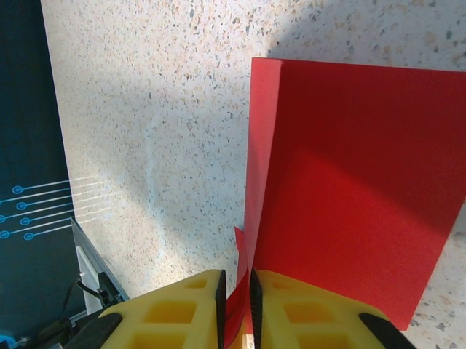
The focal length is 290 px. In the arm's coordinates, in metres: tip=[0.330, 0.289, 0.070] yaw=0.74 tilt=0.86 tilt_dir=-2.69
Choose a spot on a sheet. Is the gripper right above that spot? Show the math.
Sheet: at (349, 182)
Going straight down, the gripper lands at: (312, 242)
Error right in the picture ≈ 0.012 m
Error up in the picture ≈ 0.028 m
Picture right, in the arm's axes = (cos(yaw), sin(yaw)) = (cos(0.74), sin(0.74)) = (0.738, 0.674)
Picture up, in the arm's axes = (-sin(yaw), cos(yaw)) = (-0.674, 0.738)
Move = error right × picture right + error up × picture up = 0.012 × (0.738, 0.674) + 0.028 × (-0.674, 0.738) = (-0.010, 0.029) m
Target = tip + move = (0.330, 0.289) + (-0.010, 0.029) = (0.320, 0.318) m
Length of the move = √((-0.010)² + 0.029²) = 0.031 m
Lined up (within 0.02 m)? 0.031 ≥ 0.02, so no
